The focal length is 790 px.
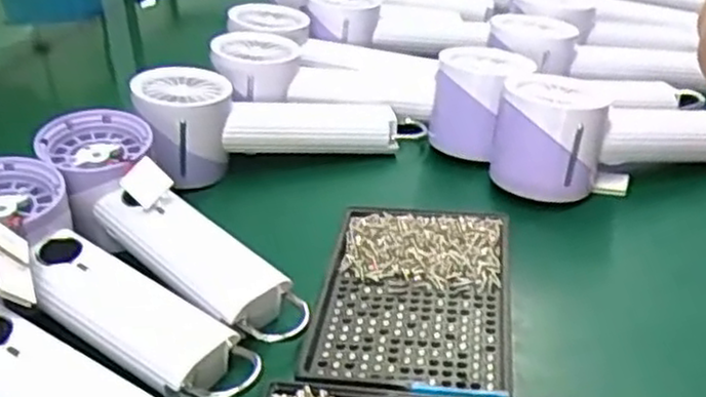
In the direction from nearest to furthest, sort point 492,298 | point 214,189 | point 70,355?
point 70,355 < point 492,298 < point 214,189

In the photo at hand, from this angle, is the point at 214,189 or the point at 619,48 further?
the point at 619,48

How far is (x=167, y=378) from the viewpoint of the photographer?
1.094 feet

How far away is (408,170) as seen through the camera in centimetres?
53.7

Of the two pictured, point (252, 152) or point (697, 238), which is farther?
point (252, 152)

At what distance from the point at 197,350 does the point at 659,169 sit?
0.324 metres

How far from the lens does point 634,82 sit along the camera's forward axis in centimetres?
57.3

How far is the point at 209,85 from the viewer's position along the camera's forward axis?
51.4 cm

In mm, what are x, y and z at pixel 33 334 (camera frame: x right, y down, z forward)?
(-138, 59, 337)

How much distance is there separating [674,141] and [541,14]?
6.89 inches

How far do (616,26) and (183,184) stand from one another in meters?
0.384

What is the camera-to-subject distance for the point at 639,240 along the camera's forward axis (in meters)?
0.461

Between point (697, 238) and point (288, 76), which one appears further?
point (288, 76)

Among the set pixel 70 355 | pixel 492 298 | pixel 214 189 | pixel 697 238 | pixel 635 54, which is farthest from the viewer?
pixel 635 54

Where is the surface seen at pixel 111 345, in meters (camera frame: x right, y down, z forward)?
(-0.106, 0.065, 0.345)

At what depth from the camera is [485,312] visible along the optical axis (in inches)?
14.70

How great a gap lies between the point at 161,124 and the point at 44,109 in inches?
48.67

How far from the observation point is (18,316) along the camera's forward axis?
0.341m

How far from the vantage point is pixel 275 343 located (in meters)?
0.363

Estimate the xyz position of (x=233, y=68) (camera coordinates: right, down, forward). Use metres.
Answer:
(-0.082, -0.090, 0.540)

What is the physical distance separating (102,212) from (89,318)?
0.083 meters

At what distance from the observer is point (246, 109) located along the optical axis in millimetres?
522
